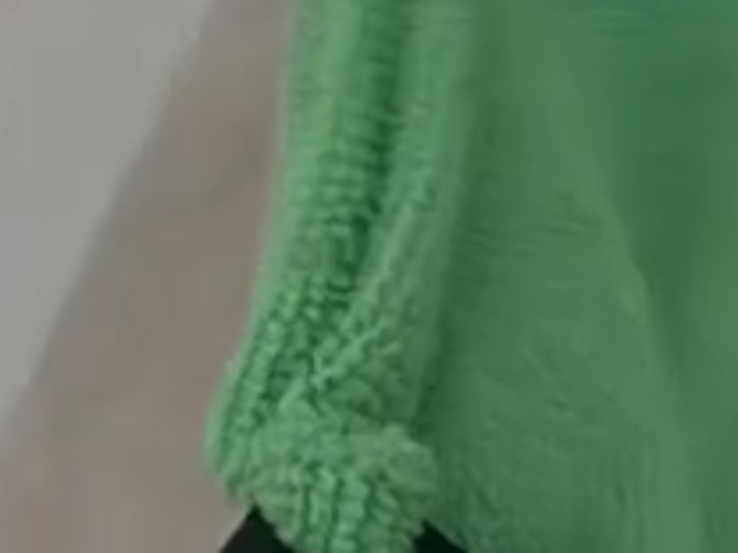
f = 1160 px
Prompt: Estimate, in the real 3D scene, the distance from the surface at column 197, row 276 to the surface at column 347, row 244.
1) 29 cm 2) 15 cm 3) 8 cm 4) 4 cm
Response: 3)

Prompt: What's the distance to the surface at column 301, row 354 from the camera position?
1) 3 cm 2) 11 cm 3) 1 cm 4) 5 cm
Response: 2)

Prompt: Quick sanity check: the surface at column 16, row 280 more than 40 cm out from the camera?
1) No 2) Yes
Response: 1)

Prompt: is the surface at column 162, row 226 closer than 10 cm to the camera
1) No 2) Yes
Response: 1)

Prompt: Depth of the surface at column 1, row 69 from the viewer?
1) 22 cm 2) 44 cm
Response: 1)

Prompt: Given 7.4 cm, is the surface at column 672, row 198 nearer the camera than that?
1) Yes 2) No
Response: 2)

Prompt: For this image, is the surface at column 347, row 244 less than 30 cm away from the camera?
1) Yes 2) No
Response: 1)

